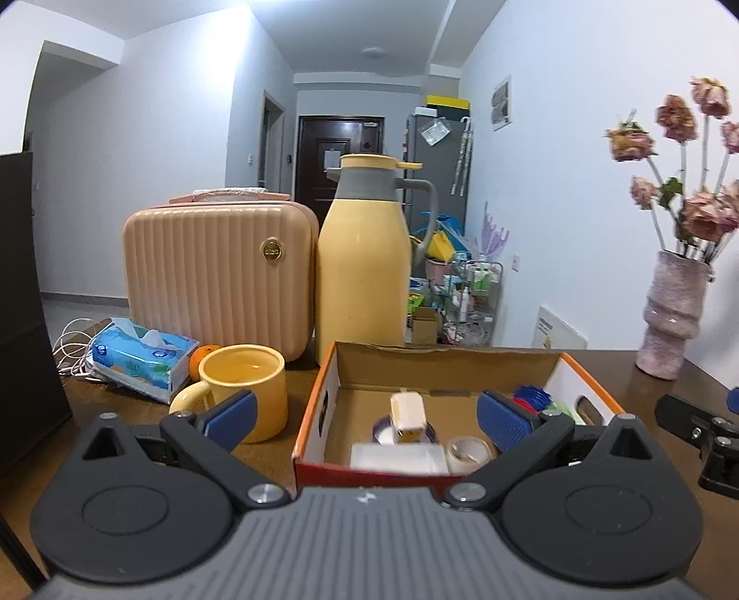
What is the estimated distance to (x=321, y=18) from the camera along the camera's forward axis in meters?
2.333

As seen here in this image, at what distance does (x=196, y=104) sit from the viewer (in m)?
2.182

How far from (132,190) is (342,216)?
2.938 m

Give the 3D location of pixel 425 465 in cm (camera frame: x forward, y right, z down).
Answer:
(26.1, 4.7, 13.0)

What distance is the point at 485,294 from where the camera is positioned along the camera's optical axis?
196.6 centimetres

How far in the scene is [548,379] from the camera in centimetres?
44.6

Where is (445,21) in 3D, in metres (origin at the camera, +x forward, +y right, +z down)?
(2.091, 0.640, -2.388)

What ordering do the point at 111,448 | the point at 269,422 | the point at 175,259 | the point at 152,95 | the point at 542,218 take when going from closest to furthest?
the point at 111,448 < the point at 269,422 < the point at 175,259 < the point at 542,218 < the point at 152,95

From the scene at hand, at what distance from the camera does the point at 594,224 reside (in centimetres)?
106.6

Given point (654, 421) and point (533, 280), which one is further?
point (533, 280)

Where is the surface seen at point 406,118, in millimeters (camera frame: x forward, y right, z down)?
(4145, 510, -2555)

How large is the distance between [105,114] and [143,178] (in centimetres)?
93.2

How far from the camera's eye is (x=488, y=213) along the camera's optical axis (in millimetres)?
2302

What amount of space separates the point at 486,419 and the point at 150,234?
1.612 ft

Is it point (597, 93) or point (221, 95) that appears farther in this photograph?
point (221, 95)

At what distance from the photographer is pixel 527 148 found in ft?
5.296

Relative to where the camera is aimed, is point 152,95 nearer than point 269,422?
No

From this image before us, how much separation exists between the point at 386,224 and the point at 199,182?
2.523 m

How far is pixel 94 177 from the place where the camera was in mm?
2320

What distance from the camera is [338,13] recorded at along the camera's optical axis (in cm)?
225.4

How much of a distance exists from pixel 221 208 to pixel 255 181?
3.073 metres

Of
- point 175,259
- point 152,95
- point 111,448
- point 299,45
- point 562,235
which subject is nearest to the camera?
point 111,448

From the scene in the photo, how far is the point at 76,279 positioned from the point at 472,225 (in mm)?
3885
